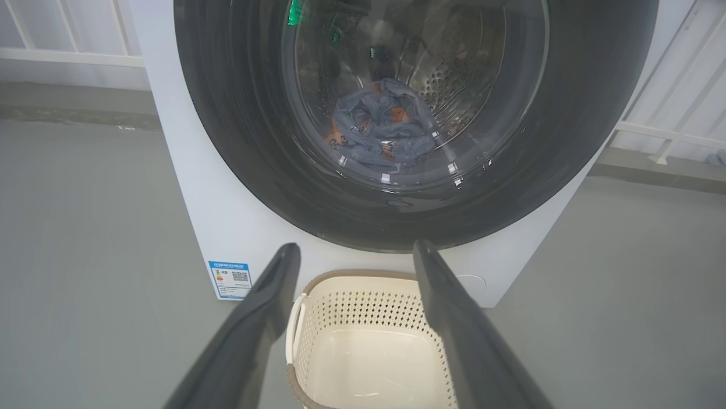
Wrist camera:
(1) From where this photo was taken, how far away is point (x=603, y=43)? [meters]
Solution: 0.265
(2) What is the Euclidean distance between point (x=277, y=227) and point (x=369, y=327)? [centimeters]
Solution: 27.3
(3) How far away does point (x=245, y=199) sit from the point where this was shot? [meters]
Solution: 0.400
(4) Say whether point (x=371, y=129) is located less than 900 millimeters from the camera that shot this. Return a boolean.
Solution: True
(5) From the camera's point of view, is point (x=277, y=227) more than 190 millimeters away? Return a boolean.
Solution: True
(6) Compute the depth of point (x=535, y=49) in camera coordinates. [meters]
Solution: 0.306
